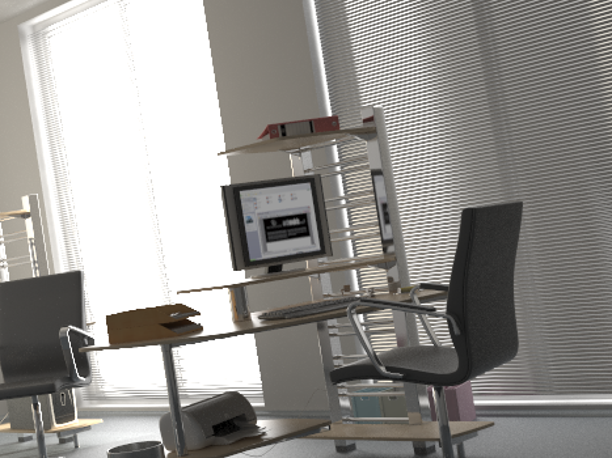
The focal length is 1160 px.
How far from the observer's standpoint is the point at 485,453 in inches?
199

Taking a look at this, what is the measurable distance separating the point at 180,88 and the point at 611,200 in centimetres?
316

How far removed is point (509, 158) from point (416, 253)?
0.77 meters

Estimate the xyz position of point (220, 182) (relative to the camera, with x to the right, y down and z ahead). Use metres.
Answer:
(-0.53, -0.29, 7.26)

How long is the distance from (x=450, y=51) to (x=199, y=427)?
2571 millimetres

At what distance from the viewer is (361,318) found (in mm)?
6621

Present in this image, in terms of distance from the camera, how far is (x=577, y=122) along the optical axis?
5.60m

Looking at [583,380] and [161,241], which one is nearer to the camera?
[583,380]

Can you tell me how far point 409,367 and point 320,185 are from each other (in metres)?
1.34

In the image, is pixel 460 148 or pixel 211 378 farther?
pixel 211 378

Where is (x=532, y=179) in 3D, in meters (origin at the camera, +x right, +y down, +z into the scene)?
(1.10, -0.24, 5.79)

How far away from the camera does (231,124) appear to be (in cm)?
706

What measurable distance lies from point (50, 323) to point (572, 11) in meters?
3.00

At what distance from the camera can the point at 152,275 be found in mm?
7804

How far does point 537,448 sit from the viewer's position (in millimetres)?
5025

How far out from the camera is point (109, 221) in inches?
317

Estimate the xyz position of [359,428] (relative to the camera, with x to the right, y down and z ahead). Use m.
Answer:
(0.24, 0.91, 5.31)

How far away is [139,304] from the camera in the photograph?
7924 millimetres

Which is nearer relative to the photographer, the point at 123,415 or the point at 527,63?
the point at 527,63

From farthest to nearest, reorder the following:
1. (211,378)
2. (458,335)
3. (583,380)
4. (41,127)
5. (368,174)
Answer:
1. (41,127)
2. (211,378)
3. (368,174)
4. (583,380)
5. (458,335)

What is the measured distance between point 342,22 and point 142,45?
6.16 feet

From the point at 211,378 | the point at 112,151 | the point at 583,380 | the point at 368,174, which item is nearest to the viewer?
the point at 583,380

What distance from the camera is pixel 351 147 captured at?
653 cm
